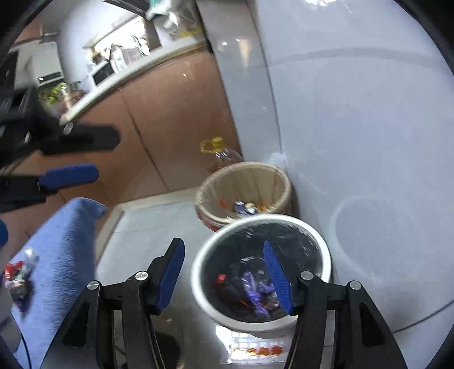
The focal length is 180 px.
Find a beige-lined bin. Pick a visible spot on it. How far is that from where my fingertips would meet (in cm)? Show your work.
Where the fingertips would meet: pixel (225, 246), depth ~ 12.9 cm
Beige-lined bin: pixel (260, 183), depth ~ 62.0 cm
Forward = object depth - fingertip depth = 62.0 - 12.9 = 49.1 cm
Right of the fingertips ~ 13.0 cm
Down from the fingertips ~ -8.8 cm
Distance = sqrt(forward**2 + right**2 + down**2) = sqrt(49.1**2 + 13.0**2 + (-8.8)**2) = 51.5 cm
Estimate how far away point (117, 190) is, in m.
0.97
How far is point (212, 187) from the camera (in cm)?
57.9
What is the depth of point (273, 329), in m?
0.18
